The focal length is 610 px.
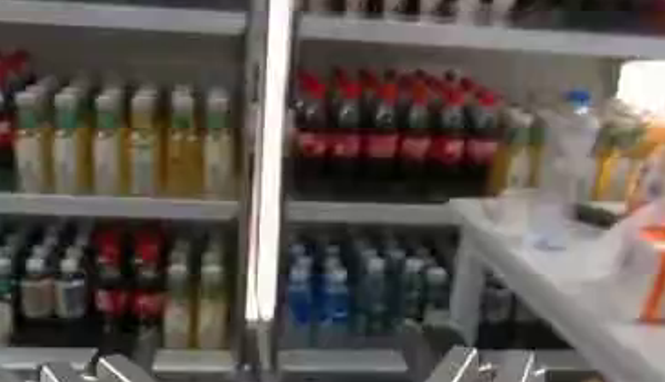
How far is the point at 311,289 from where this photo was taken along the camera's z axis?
1287mm

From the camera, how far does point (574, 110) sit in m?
0.852

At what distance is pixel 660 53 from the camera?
133.2 cm

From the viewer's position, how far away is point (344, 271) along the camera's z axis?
1.294 meters

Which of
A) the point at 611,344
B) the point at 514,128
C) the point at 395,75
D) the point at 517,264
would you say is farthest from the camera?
the point at 395,75

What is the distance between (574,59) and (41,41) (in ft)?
4.345

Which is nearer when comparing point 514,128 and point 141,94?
point 141,94

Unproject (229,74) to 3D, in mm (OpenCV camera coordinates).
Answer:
(-260, -290, 1498)

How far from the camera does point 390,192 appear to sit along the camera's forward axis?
50.03 inches

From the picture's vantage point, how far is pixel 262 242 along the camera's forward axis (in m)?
1.141

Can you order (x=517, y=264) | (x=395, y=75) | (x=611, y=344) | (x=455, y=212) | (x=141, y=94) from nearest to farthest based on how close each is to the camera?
(x=611, y=344) → (x=517, y=264) → (x=455, y=212) → (x=141, y=94) → (x=395, y=75)

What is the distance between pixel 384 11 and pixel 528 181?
461 millimetres

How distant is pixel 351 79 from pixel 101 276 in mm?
675

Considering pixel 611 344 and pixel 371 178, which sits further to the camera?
pixel 371 178

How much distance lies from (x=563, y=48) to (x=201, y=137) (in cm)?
74.7

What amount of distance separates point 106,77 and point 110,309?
562 mm

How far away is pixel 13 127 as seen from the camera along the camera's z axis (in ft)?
3.616

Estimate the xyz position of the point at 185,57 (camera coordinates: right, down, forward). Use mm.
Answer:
(-360, -324, 1453)

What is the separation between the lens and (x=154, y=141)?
45.12 inches

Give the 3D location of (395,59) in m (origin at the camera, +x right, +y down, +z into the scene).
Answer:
(0.148, -0.318, 1.506)

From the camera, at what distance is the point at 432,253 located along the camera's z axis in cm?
142.0

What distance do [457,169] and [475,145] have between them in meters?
0.059
